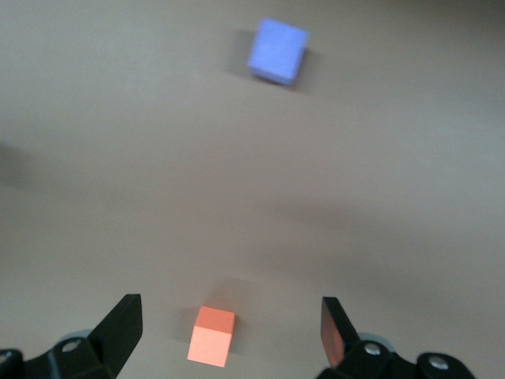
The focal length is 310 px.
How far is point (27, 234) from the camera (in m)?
0.511
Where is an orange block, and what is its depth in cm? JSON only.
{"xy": [213, 329], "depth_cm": 48.3}
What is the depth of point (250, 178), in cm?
48.5
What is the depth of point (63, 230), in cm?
50.9
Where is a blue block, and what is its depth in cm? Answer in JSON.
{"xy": [279, 43], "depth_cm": 38.9}
